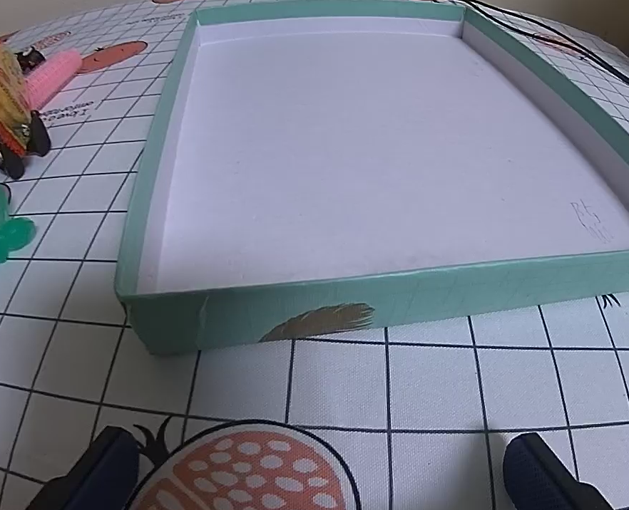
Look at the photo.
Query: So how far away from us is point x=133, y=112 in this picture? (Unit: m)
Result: ~0.246 meters
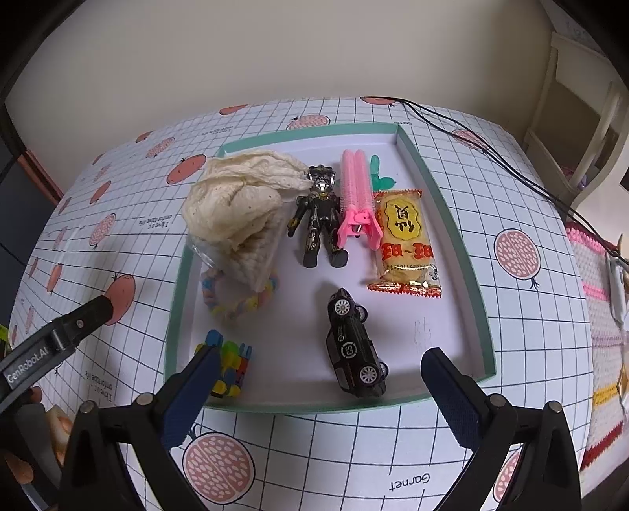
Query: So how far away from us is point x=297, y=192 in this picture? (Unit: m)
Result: ~0.189 meters
